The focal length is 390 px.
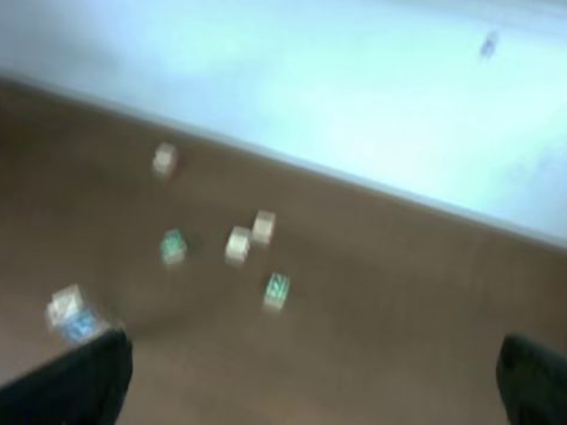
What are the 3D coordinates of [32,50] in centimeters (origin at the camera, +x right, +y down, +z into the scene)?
(-53.1, -34.5, 85.1)

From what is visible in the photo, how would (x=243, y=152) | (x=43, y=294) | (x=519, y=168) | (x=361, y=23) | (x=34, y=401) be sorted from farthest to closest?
1. (x=243, y=152)
2. (x=43, y=294)
3. (x=519, y=168)
4. (x=361, y=23)
5. (x=34, y=401)

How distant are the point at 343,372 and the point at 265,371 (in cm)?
11.6

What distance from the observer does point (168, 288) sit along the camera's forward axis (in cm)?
64.7

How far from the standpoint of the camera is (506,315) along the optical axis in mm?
612

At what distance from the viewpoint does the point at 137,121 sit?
2.856 feet

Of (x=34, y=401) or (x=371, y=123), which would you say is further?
(x=371, y=123)

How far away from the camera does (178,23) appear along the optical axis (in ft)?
2.102

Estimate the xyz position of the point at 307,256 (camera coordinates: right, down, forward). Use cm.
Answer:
(4.3, 7.7, 67.8)

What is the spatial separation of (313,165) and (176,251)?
1.028 feet

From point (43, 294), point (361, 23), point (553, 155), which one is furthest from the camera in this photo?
point (43, 294)

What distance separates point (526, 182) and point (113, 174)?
76.1cm

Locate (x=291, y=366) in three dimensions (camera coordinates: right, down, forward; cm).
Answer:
(1.4, 23.0, 57.4)

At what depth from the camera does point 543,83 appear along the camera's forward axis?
475mm

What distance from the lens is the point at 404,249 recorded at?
26.98 inches

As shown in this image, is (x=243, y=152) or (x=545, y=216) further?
(x=243, y=152)

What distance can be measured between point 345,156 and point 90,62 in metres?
0.552

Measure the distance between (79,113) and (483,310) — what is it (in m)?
0.915

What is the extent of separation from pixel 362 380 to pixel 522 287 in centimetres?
33.4

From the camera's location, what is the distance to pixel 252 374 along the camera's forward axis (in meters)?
0.569

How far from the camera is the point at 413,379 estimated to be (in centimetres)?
55.9

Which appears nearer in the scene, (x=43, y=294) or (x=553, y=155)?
(x=553, y=155)

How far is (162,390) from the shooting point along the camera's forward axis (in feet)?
1.834
